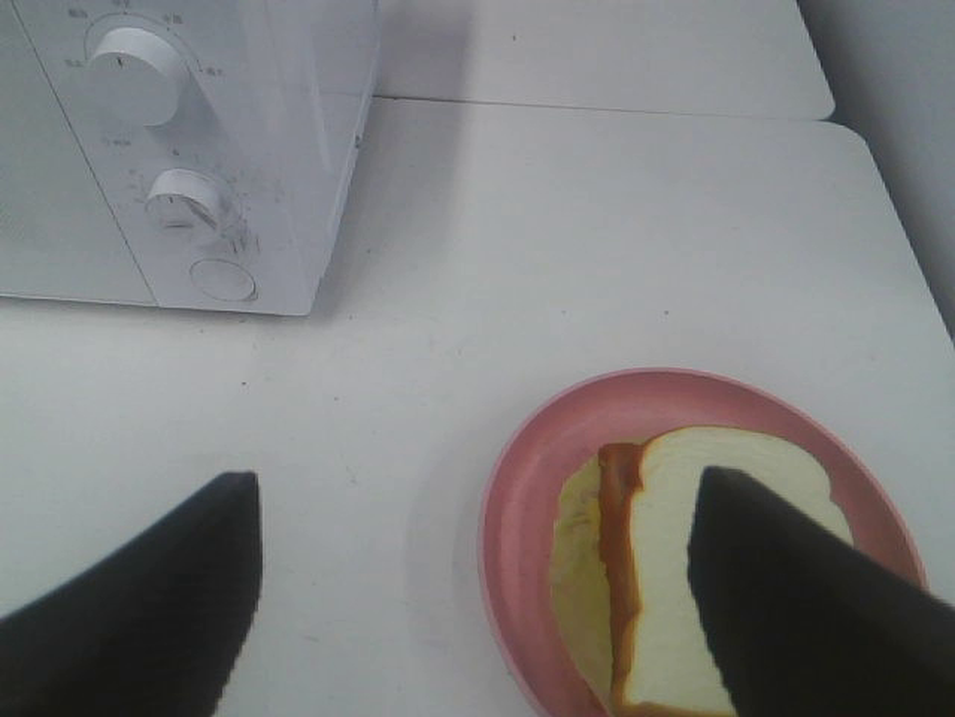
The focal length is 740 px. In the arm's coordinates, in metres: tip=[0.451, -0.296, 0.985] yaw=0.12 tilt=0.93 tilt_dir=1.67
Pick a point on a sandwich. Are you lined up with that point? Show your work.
Sandwich: at (664, 551)
Going straight down, the gripper lands at: (446, 705)
Error right in the image ~ 0.093 m
Error up in the image ~ 0.054 m
Image right, in the arm's axes = (cos(yaw), sin(yaw)) = (cos(0.12), sin(0.12)) = (0.993, 0.120)
Image up, in the arm's axes = (-sin(yaw), cos(yaw)) = (-0.120, 0.993)
Move = error right * image right + error up * image up = 0.093 * (0.993, 0.120) + 0.054 * (-0.120, 0.993) = (0.086, 0.065) m
New position = tip + move = (0.451, -0.296) + (0.086, 0.065) = (0.537, -0.231) m
Distance to move = sqrt(0.086**2 + 0.065**2) = 0.108 m
Lined up (within 0.02 m)? 0.108 >= 0.02, so no
